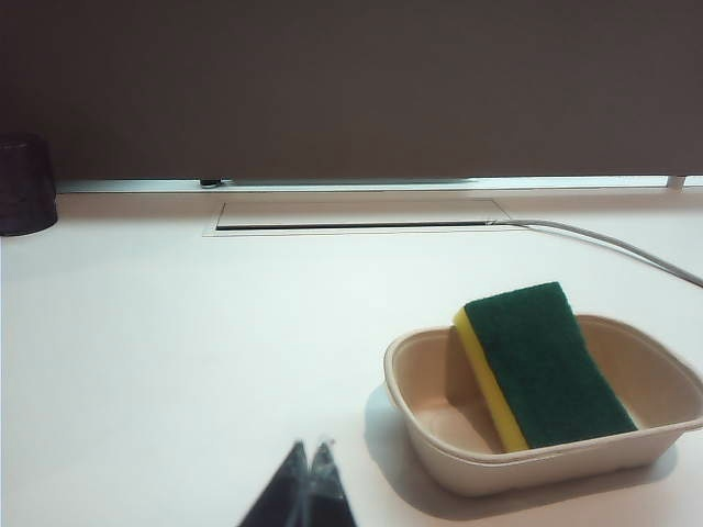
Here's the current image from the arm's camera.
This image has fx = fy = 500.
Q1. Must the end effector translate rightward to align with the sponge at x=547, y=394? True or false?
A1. True

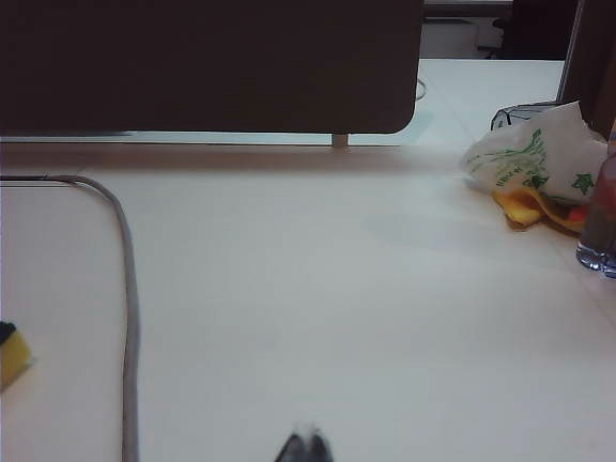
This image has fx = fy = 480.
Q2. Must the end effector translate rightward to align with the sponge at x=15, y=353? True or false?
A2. False

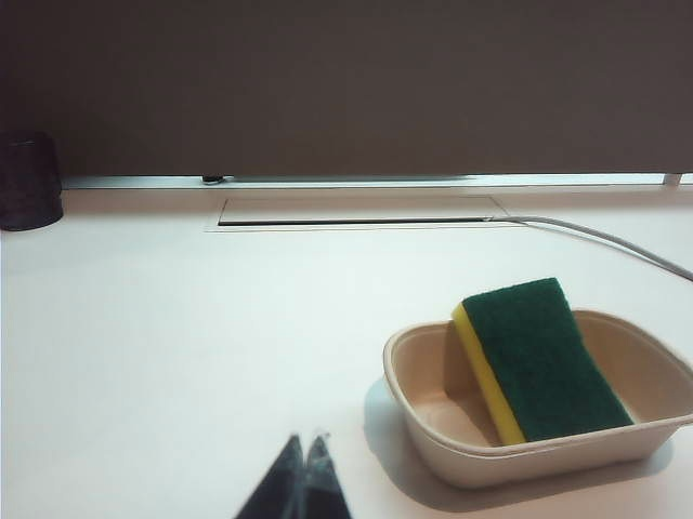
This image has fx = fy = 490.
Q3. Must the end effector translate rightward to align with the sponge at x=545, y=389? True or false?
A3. True

